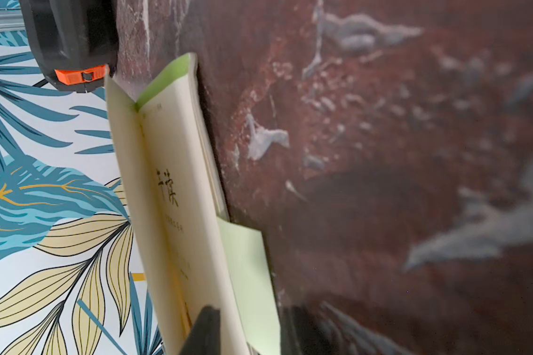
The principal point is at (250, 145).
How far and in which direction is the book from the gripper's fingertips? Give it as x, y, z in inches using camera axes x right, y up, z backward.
[-1.1, 1.7, -1.7]
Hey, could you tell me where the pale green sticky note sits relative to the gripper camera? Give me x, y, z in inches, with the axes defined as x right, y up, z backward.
[-0.1, -1.5, -4.6]
